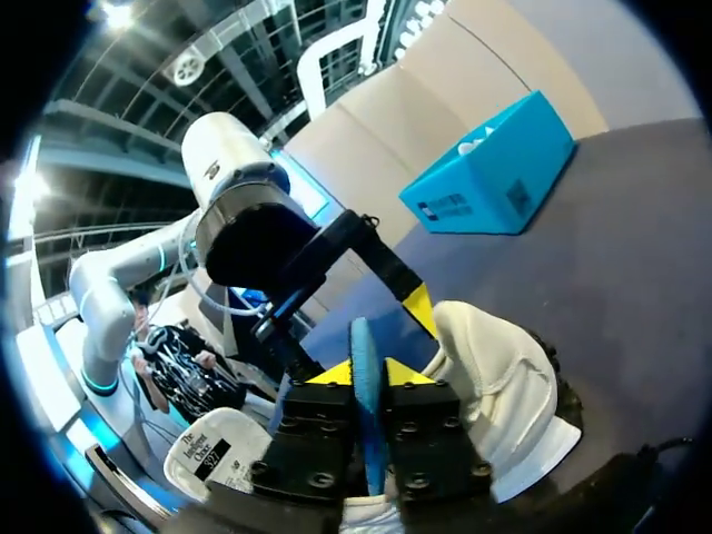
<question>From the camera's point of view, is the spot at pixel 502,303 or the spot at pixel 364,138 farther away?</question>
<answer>I'd go with the spot at pixel 364,138.</answer>
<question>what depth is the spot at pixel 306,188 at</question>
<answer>It's about 1.716 m away.</answer>
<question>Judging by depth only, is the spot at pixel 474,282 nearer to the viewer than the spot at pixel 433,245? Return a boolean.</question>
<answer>true</answer>
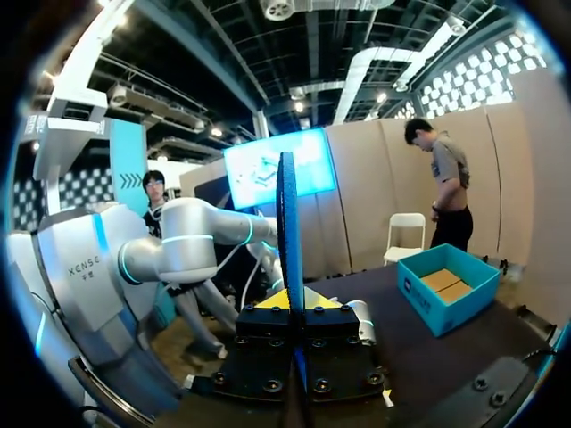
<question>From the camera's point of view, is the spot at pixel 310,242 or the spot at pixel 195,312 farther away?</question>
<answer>I'd go with the spot at pixel 310,242.</answer>
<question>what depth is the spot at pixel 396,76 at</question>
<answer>It's about 3.920 m away.</answer>
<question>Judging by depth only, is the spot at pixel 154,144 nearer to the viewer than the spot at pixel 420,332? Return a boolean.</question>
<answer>false</answer>
